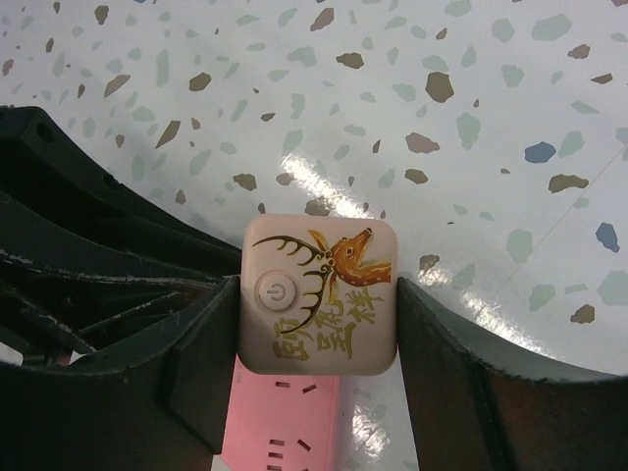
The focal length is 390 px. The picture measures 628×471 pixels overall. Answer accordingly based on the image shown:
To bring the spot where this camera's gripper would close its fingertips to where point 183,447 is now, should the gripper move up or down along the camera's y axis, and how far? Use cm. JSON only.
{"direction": "down", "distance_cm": 2.9}

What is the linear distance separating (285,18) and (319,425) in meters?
0.27

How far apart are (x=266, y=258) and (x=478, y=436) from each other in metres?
0.09

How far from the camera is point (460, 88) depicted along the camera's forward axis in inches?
9.16

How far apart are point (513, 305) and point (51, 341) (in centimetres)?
22.8

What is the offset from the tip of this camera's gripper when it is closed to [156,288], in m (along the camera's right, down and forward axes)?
(-0.073, 0.003, 0.024)

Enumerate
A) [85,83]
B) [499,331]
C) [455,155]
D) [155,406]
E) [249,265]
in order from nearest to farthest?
[155,406] → [249,265] → [499,331] → [455,155] → [85,83]

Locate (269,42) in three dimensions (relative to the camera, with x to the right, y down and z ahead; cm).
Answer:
(-3.8, -14.3, 27.6)

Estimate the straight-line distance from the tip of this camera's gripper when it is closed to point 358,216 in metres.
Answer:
0.10

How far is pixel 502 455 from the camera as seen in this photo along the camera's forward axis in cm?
6.5

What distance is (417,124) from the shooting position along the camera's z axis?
237 millimetres

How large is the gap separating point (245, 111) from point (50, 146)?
0.14 m

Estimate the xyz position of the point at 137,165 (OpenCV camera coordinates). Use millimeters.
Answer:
(-140, -58, 292)

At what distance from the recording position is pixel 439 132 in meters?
0.23

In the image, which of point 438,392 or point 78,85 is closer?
point 438,392

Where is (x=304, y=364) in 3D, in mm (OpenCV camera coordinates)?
(-6, 41, 128)

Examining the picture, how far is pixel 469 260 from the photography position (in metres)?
0.22

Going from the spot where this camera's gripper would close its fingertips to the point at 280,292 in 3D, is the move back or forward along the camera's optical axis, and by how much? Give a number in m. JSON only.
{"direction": "back", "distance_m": 0.019}

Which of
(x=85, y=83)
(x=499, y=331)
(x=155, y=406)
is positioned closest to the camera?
(x=155, y=406)

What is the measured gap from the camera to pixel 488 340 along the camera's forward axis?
86 mm

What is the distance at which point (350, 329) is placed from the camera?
5.17 inches

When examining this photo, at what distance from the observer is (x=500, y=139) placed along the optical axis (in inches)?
8.73

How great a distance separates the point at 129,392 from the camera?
0.06 metres

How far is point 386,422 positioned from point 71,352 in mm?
165

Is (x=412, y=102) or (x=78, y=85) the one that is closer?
(x=412, y=102)

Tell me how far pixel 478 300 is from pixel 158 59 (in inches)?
11.55

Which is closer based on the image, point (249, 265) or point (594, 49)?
point (249, 265)
